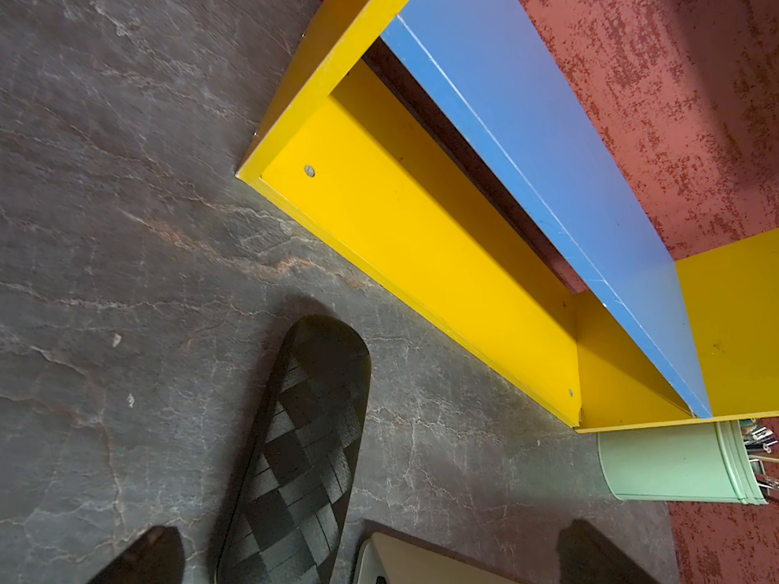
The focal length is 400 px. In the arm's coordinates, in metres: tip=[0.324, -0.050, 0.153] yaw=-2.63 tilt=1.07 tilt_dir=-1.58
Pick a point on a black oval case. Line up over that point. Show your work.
Black oval case: at (297, 474)
Spot straight below the gripper: (172, 519)
Gap right in the image ≈ 0.045 m
Gap up in the image ≈ 0.018 m
Image right, in the arm's axes = (cos(yaw), sin(yaw)) = (cos(-2.63), sin(-2.63)) = (-0.872, -0.490)
Image up, in the arm's axes = (-sin(yaw), cos(yaw)) = (0.490, -0.872)
Move = gap right · image right + gap up · image up = 0.045 · (-0.872, -0.490) + 0.018 · (0.490, -0.872) = (-0.030, -0.038) m
Target = tip + move = (0.324, -0.050) + (-0.030, -0.038) = (0.294, -0.088) m
Length of the move = √((-0.030)² + (-0.038)²) = 0.048 m
Lined up to begin with (within 0.02 m)? 0.048 ≥ 0.02, so no
